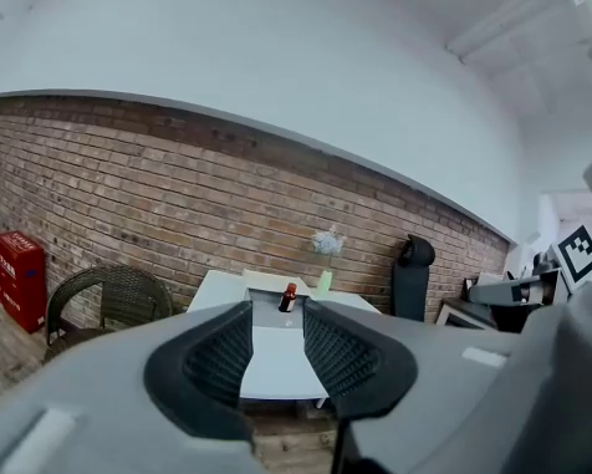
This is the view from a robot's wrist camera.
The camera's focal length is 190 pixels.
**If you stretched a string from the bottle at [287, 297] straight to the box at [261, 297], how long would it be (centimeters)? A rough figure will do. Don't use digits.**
Ten centimetres

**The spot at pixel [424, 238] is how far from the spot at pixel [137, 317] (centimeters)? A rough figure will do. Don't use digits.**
One hundred sixty-eight centimetres

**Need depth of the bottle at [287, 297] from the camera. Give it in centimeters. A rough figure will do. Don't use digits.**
Sixty-three centimetres

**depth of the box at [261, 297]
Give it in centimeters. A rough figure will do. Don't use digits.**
Sixty-five centimetres

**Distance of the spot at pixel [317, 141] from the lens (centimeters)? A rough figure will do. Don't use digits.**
Seventy-four centimetres

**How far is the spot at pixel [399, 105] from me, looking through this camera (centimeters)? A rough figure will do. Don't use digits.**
Eighty-one centimetres

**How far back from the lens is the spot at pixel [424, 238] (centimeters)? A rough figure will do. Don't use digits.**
One hundred sixteen centimetres

